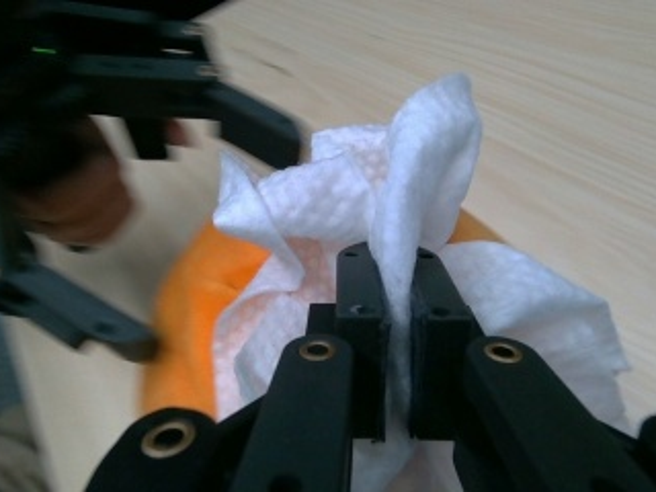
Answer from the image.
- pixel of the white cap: Not in frame
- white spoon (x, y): Not in this picture
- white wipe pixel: [398, 228]
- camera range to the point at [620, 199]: 22.0 cm
